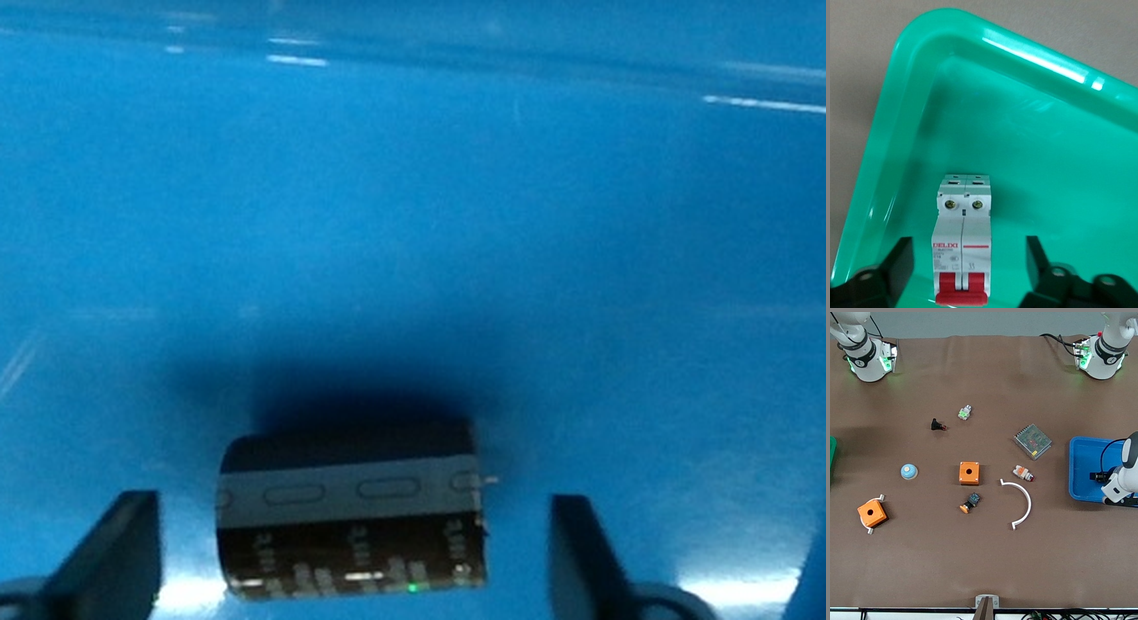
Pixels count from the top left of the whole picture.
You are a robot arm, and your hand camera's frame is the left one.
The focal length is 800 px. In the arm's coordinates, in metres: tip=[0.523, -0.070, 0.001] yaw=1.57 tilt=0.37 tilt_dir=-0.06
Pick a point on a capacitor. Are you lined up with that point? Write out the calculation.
Capacitor: at (354, 521)
Going straight down, the gripper lands at: (355, 525)
Offset right in the image ≈ 0.003 m
Offset up in the image ≈ 0.028 m
Image right, in the arm's axes = (cos(yaw), sin(yaw)) = (cos(1.57), sin(1.57)) = (0.001, 1.000)
Image up, in the arm's axes = (-sin(yaw), cos(yaw)) = (-1.000, 0.001)
Move = offset right × image right + offset up × image up = 0.003 × (0.001, 1.000) + 0.028 × (-1.000, 0.001) = (-0.028, 0.003) m
Target = tip + move = (0.523, -0.070) + (-0.028, 0.003) = (0.495, -0.067) m
Length of the move = √((-0.028)² + 0.003²) = 0.028 m
Lined up (within 0.02 m)? 0.028 ≥ 0.02, so no
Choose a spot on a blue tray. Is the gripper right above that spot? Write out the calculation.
Blue tray: at (358, 161)
Going straight down, the gripper lands at: (355, 525)
Offset right in the image ≈ 0.004 m
Offset up in the image ≈ 0.084 m
Image right, in the arm's axes = (cos(yaw), sin(yaw)) = (cos(1.57), sin(1.57)) = (0.001, 1.000)
Image up, in the arm's axes = (-sin(yaw), cos(yaw)) = (-1.000, 0.001)
Move = offset right × image right + offset up × image up = 0.004 × (0.001, 1.000) + 0.084 × (-1.000, 0.001) = (-0.084, 0.004) m
Target = tip + move = (0.523, -0.070) + (-0.084, 0.004) = (0.439, -0.066) m
Length of the move = √((-0.084)² + 0.004²) = 0.084 m
Lined up (within 0.02 m)? 0.084 ≥ 0.02, so no
